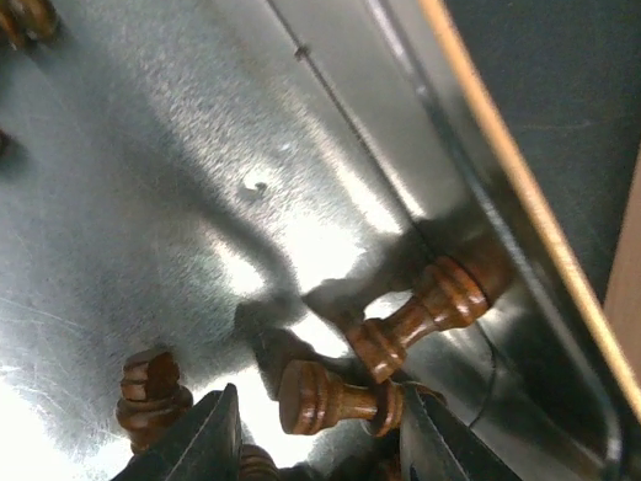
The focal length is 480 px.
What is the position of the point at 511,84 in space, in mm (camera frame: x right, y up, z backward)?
(52, 43, -133)

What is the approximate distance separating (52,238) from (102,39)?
42 mm

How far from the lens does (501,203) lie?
7.9 cm

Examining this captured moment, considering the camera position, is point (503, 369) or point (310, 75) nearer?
point (310, 75)

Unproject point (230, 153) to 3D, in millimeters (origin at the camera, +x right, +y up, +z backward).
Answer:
(-20, 20, -110)

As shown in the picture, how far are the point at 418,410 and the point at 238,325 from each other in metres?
0.051

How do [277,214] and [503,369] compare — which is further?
[503,369]

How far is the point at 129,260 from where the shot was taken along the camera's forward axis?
4.18 inches

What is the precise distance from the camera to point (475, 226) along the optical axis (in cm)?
9.3

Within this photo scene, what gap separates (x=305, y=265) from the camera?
11.8 cm

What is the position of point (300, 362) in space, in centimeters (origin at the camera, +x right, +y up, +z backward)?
(-0.4, -2.8, -11.1)

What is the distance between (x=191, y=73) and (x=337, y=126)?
0.035 metres

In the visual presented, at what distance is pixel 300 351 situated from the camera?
0.396 ft

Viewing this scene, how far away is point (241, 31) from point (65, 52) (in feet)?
0.120

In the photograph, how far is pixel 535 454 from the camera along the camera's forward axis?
0.116m

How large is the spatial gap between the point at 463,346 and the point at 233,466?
0.076 metres

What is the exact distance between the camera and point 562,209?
14.3cm

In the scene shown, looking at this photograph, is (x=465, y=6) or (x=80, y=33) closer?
(x=80, y=33)

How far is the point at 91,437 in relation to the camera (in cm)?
10.9

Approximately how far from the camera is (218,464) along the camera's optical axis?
0.077 meters

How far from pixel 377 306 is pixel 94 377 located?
0.227ft
